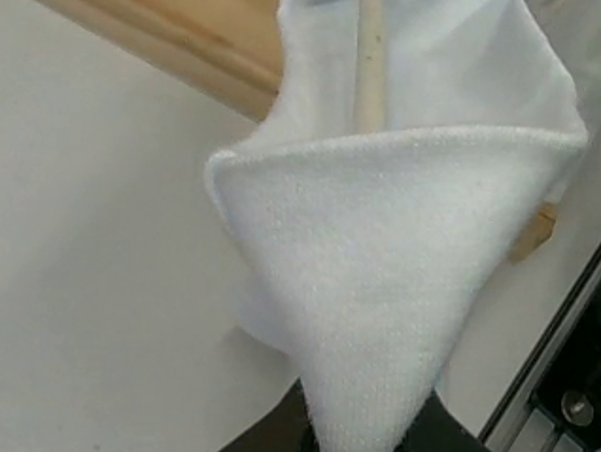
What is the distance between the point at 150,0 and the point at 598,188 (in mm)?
426

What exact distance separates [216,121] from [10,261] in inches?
7.28

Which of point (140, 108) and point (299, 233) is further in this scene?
point (140, 108)

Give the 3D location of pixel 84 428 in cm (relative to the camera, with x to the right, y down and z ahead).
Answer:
(-13.1, 12.4, 46.7)

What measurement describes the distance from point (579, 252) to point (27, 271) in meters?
0.446

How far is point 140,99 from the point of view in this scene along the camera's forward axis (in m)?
0.587

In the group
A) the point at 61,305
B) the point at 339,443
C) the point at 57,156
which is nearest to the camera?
the point at 339,443

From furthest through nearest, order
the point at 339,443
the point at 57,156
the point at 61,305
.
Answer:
the point at 57,156
the point at 61,305
the point at 339,443

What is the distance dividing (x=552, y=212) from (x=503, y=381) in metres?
0.140

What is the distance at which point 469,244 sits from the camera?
0.332ft

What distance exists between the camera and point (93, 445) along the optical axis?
46.4cm

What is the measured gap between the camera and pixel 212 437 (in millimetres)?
483

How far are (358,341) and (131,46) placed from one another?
1.769 ft

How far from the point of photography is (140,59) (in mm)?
604

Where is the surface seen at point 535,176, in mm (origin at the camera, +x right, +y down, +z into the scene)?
(33, -7, 103)

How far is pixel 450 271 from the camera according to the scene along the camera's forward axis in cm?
10.1

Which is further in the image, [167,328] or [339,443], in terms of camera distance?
[167,328]

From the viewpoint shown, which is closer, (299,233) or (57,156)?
(299,233)

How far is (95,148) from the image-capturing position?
1.831 feet

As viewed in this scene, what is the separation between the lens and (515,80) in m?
0.184

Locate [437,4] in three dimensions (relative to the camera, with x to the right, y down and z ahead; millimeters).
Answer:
(40, -64, 217)

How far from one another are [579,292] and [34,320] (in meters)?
0.426

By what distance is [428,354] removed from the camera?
10.0cm
